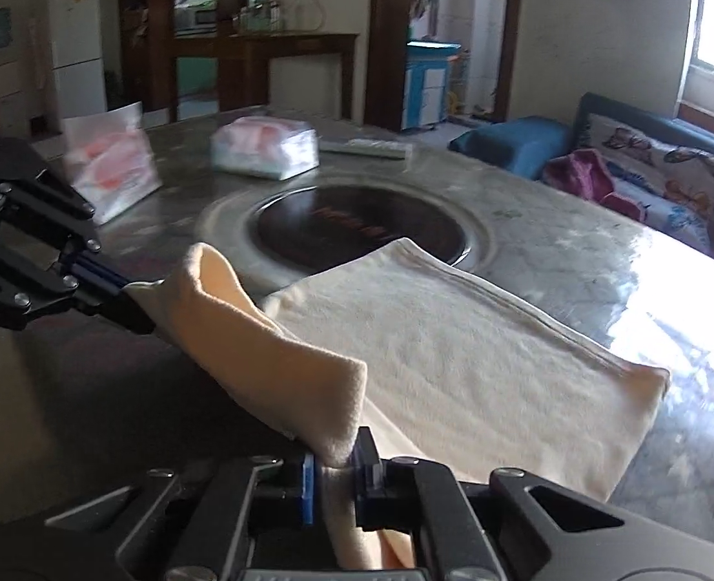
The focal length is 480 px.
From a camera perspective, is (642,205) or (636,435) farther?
(642,205)

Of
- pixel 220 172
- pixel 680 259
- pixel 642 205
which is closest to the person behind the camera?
pixel 680 259

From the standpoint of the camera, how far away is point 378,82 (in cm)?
262.9

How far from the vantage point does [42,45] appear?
3.317m

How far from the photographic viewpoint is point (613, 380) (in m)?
0.326

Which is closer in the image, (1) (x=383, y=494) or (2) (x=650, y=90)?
(1) (x=383, y=494)

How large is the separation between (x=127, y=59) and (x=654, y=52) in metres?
4.689

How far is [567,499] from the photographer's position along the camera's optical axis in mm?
79

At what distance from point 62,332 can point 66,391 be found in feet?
0.243

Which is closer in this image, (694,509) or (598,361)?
(694,509)

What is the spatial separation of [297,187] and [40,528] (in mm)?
598

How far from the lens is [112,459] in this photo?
25.1cm

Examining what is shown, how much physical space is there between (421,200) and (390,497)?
54.7 cm

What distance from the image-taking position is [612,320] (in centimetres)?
40.5

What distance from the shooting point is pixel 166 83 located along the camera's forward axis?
11.493 ft

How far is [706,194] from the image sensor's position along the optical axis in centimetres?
146.0

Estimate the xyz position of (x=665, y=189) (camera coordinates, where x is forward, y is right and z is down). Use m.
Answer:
(1.535, 1.180, -0.401)

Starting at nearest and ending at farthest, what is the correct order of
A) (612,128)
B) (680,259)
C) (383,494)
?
(383,494)
(680,259)
(612,128)

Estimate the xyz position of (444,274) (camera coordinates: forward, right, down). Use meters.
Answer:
(0.434, 0.080, -0.015)

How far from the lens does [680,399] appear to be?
0.321 metres

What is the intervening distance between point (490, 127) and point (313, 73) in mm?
1613

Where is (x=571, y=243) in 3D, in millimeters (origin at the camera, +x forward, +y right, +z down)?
(543, 260, -60)

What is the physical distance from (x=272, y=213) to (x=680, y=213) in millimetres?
1584
